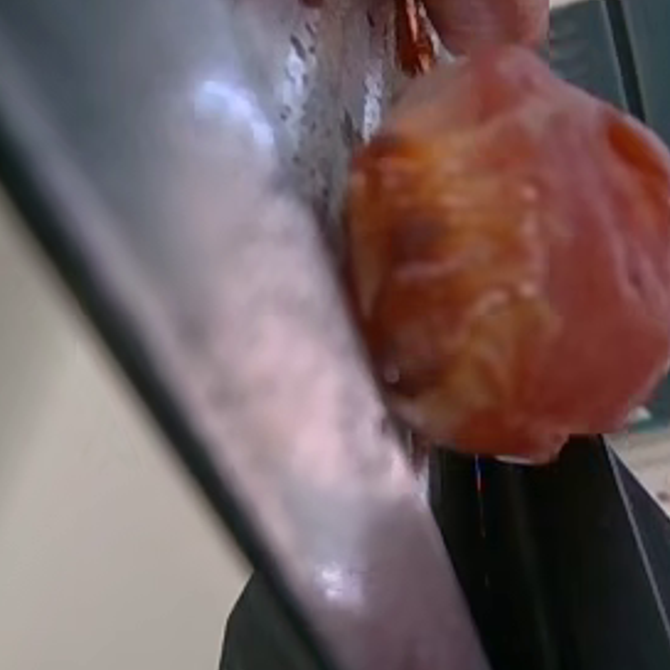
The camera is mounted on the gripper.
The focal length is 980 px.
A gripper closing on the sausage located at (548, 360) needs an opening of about 1.0 in.
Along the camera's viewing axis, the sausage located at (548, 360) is 2.4 in out.
